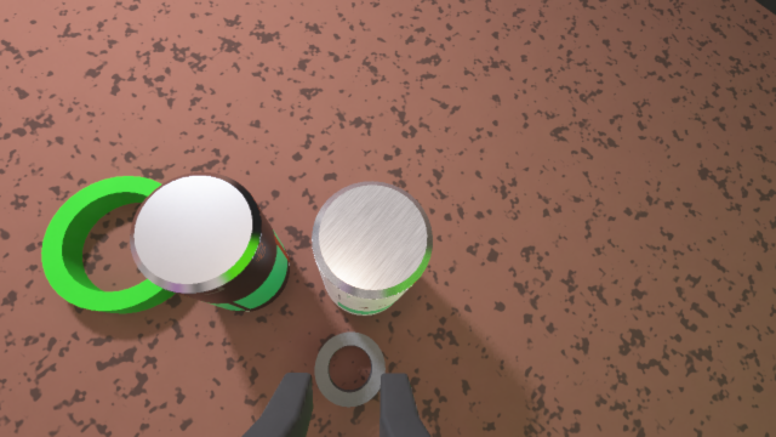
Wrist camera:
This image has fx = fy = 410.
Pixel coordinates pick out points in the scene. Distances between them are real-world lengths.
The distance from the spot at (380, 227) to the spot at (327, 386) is 13.8 centimeters.
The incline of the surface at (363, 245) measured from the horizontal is 0 deg.
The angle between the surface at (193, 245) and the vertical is 90 deg.
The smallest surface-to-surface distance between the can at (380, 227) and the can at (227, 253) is 2.6 centimeters.
